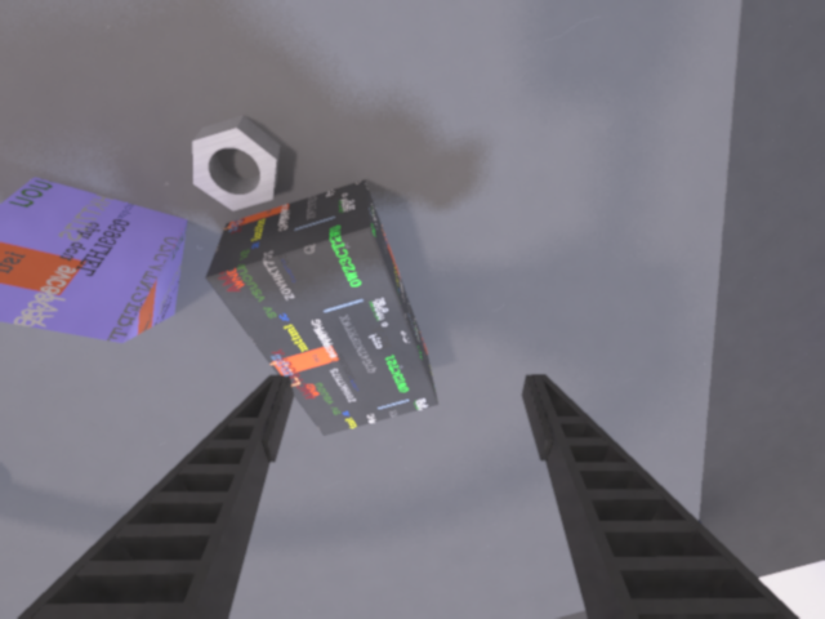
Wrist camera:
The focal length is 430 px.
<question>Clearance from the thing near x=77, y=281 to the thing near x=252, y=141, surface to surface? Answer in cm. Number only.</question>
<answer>2.2</answer>
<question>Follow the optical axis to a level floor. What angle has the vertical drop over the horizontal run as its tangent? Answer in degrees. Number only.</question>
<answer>49</answer>
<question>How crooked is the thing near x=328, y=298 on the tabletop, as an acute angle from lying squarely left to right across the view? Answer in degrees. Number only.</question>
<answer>75</answer>
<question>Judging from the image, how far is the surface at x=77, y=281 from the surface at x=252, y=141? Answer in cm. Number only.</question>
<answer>6.7</answer>
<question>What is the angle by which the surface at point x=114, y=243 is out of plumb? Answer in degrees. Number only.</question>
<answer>0</answer>
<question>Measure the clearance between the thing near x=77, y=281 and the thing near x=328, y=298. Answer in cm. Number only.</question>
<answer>1.4</answer>
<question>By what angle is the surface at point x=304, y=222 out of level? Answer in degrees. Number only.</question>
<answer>90</answer>
